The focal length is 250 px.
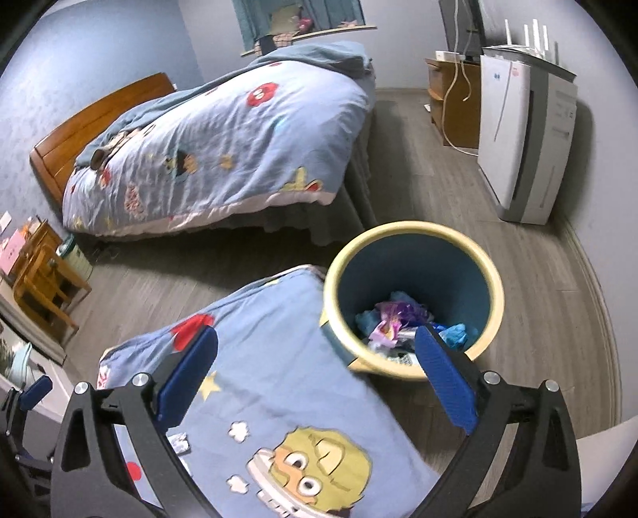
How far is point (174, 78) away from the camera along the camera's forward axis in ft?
6.378

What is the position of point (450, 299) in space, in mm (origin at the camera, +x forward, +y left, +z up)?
(420, -261, -75)

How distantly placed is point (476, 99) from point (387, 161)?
0.618 m

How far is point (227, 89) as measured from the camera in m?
0.490

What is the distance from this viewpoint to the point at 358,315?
45.4 centimetres

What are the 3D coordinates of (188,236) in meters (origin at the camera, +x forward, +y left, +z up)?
(0.994, 0.574, 0.112)

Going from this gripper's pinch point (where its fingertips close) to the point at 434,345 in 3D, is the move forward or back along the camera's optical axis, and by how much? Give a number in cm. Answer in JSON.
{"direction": "back", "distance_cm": 4.1}

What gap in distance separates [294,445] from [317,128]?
0.448m

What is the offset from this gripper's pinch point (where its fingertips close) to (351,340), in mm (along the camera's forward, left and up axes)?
(152, -41, -59)

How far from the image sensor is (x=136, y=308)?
77.8cm

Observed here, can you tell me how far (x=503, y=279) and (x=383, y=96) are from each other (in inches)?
98.22

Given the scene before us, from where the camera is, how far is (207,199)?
1.880 feet

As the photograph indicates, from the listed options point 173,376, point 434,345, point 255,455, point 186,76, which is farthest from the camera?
point 186,76

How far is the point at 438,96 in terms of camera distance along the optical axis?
102.7 centimetres

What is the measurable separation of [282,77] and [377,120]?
4.655 ft

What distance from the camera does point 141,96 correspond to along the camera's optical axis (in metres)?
1.563

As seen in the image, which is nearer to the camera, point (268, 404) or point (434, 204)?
point (268, 404)

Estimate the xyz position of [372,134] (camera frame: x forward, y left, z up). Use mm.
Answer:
(1374, -359, 796)

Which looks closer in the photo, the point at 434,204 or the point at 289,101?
the point at 289,101

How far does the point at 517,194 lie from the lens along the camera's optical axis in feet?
1.941

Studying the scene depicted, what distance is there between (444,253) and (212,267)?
743 millimetres

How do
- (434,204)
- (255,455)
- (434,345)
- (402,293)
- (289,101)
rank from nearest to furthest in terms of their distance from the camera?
1. (434,345)
2. (255,455)
3. (289,101)
4. (402,293)
5. (434,204)

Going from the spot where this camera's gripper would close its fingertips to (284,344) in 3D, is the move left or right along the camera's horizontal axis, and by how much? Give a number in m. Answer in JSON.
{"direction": "left", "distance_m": 0.044}

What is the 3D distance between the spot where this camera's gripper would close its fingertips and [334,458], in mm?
207

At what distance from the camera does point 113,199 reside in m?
0.752

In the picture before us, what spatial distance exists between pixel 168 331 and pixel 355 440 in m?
0.349

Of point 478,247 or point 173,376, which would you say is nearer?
point 173,376
